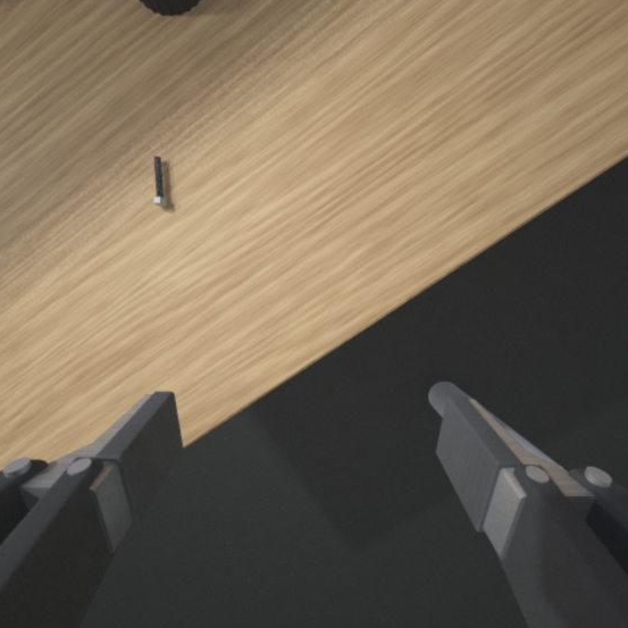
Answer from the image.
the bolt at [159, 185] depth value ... 20.0 centimetres
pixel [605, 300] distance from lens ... 77.3 centimetres
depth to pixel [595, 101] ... 18.4 centimetres
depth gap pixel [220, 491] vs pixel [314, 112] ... 69.4 centimetres
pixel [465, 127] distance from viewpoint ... 19.0 centimetres
